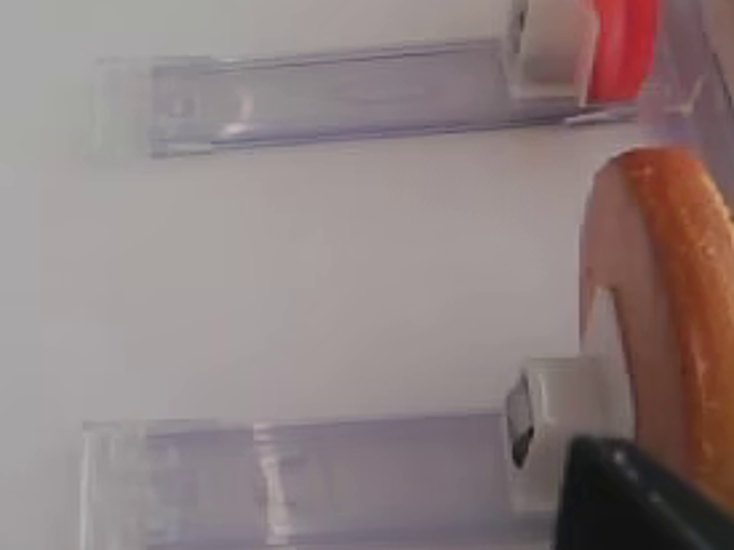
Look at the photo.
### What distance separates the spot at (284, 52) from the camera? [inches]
roughly 16.4 in

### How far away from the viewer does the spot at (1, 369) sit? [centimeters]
roughly 36.0 cm

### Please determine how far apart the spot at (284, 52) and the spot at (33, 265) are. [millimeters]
roughly 107 mm

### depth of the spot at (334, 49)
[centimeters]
roughly 41.6 cm

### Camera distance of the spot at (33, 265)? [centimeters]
roughly 37.7 cm

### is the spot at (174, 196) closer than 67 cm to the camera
yes

